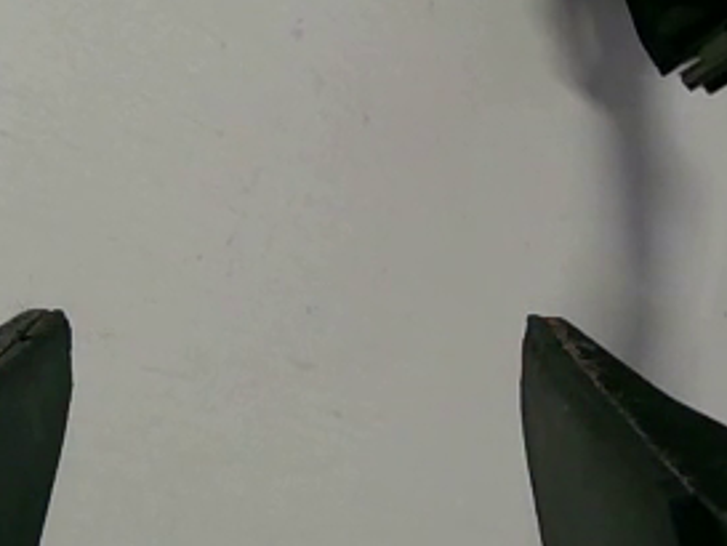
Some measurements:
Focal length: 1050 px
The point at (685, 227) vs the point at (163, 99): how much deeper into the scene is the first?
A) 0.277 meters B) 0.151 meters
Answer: A)
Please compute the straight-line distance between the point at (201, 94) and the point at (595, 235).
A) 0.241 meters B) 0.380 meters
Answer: A)
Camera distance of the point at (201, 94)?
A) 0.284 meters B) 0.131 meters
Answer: A)
